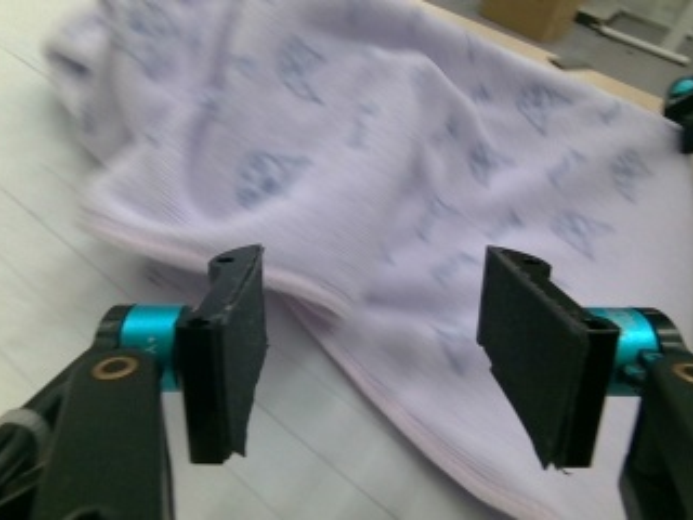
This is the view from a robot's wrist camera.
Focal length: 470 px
I want to know how far point x=585, y=40 is from the camera. In inches, please.
102.7 inches
I'd like to know the distance between point x=416, y=477 and point x=603, y=31. In inches, please.
129.7 inches
Is point x=609, y=471 farther from the camera than point x=70, y=133, or is it the other way around?
point x=70, y=133
Who's farther from the camera here, point x=603, y=31 or point x=585, y=417?
point x=603, y=31
Distance between point x=609, y=471 and point x=585, y=40 please
In inches, please.
119.1 inches
closest to cam between point x=416, y=477 and point x=397, y=269?
point x=416, y=477
Distance of point x=70, y=133 relative to point x=585, y=417? In inches, please.
9.3 inches
